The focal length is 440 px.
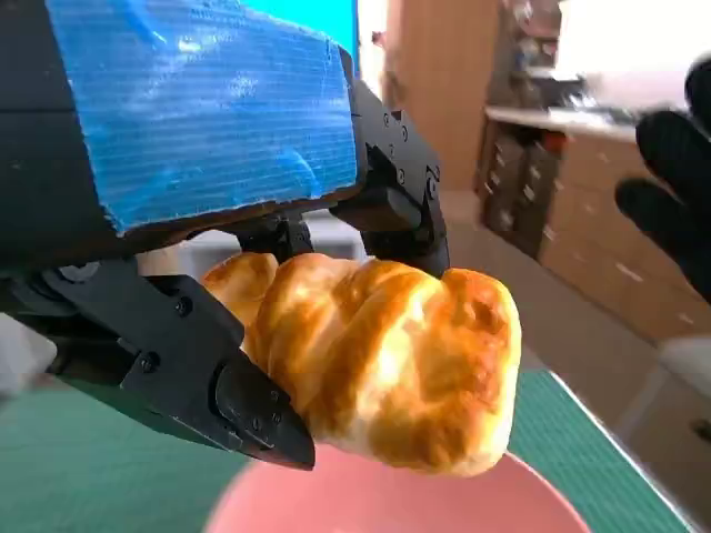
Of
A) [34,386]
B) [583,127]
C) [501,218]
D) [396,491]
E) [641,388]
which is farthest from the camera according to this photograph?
[501,218]

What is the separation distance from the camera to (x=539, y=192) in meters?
2.754

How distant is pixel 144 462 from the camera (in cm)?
36.6

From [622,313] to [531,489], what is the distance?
2165mm

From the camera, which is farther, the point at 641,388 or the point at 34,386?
the point at 641,388

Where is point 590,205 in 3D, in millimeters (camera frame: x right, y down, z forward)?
(1231, -330, 2255)

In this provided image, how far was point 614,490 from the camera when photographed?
35.9 centimetres

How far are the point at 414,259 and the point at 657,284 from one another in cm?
215.5

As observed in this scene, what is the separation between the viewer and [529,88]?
2.961 m

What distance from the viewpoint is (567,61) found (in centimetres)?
288.1

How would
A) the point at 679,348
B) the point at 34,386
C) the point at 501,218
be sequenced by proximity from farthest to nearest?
the point at 501,218, the point at 679,348, the point at 34,386

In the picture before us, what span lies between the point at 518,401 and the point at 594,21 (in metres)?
3.048

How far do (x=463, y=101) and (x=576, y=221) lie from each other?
147.9 centimetres

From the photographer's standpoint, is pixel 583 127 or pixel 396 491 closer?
pixel 396 491

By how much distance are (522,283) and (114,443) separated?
7.984 ft

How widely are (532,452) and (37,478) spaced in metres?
0.420

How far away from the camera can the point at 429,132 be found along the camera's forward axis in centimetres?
343.2

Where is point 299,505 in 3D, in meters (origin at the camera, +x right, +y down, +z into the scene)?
(-0.033, 0.144, 0.264)

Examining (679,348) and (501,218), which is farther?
(501,218)

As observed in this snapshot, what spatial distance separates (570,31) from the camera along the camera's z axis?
286.2 centimetres

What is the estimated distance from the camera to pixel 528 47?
306.1 cm

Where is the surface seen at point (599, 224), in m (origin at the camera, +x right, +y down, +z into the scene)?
(1.245, -0.226, 2.197)

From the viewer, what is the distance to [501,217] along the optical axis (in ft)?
10.473
